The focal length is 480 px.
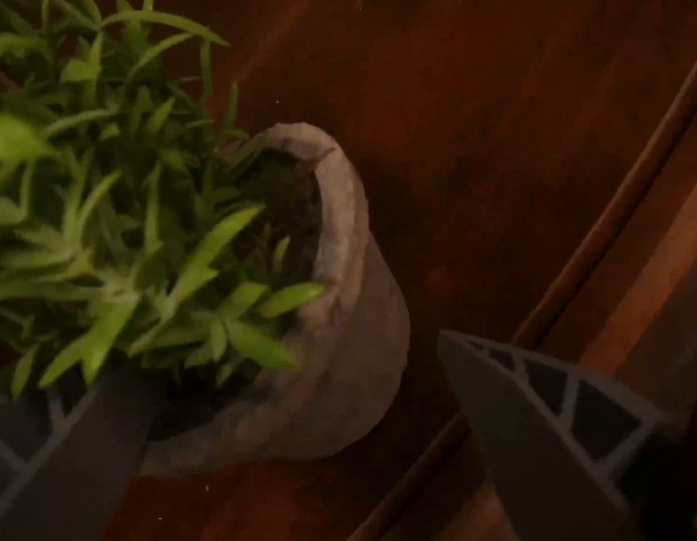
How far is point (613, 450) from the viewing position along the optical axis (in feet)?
0.245

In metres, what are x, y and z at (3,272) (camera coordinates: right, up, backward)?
(-0.048, -0.001, -0.062)

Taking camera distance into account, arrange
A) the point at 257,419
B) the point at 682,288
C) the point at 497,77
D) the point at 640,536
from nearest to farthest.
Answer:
1. the point at 640,536
2. the point at 257,419
3. the point at 682,288
4. the point at 497,77

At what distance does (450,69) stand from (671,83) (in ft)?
0.280

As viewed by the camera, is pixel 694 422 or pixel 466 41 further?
pixel 466 41

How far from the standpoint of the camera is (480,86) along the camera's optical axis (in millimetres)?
178

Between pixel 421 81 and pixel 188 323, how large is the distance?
0.162 metres

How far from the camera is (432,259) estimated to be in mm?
157

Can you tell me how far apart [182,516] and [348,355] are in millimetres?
112

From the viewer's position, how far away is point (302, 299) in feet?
0.308

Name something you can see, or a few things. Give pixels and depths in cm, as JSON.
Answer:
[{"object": "pot", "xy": [338, 333], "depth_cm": 9.9}]

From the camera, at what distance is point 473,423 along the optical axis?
0.111 meters

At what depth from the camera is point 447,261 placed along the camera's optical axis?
0.153 meters

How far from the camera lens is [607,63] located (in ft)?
0.487

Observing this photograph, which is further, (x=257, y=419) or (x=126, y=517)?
(x=126, y=517)

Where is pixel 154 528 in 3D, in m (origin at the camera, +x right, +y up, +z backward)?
(-0.072, -0.099, -0.176)

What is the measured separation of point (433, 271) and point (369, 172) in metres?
0.059

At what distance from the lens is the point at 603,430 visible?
3.17 inches
